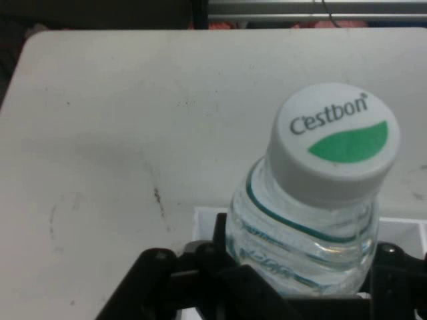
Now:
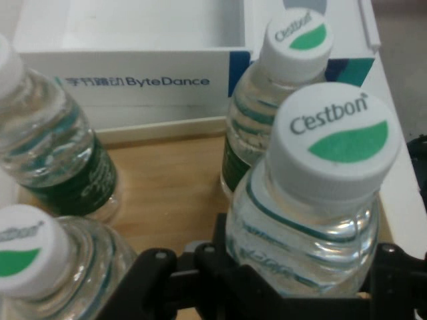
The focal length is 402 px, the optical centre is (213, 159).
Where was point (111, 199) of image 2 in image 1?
out of view
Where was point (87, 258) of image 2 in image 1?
out of view
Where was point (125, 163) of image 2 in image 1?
out of view
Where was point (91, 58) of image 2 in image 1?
out of view
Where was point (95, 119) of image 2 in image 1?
out of view
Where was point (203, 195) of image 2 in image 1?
out of view
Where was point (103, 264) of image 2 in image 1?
out of view
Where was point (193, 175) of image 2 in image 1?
out of view
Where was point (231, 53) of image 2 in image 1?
out of view
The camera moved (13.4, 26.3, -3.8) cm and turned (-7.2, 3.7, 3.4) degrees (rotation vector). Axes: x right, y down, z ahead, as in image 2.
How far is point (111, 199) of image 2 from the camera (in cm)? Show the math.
Match in image 1: out of view, so can't triangulate
Estimated depth: about 32.5 cm
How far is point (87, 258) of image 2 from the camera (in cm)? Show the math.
Match in image 1: out of view, so can't triangulate
Estimated depth: about 18.3 cm
